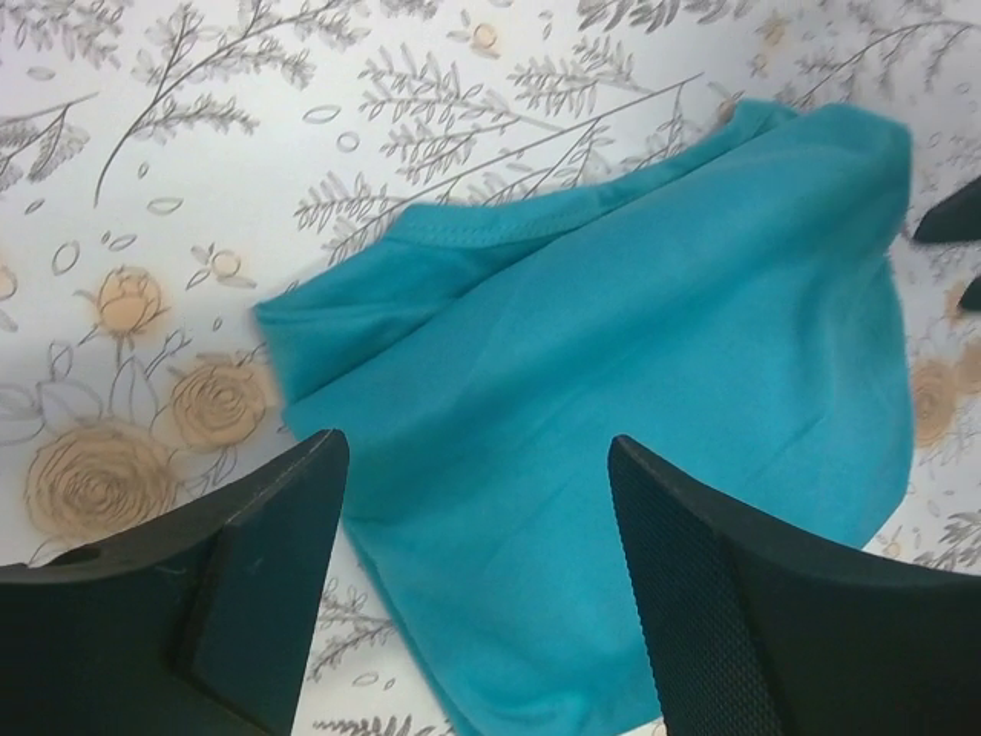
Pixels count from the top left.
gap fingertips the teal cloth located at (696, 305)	3.9 inches
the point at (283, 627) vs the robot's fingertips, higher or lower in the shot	lower
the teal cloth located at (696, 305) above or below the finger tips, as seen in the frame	above
